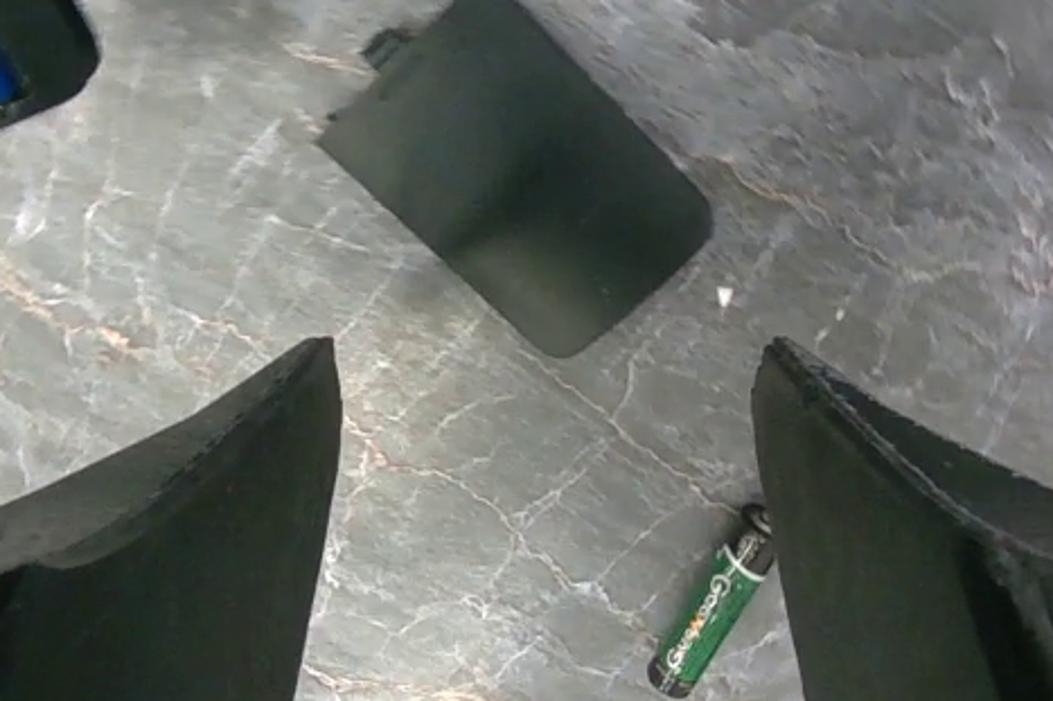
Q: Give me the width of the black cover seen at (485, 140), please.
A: 39 mm
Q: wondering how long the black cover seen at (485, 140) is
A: 61 mm
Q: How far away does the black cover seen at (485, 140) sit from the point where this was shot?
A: 158 mm
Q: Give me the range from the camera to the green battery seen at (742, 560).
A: 179 mm
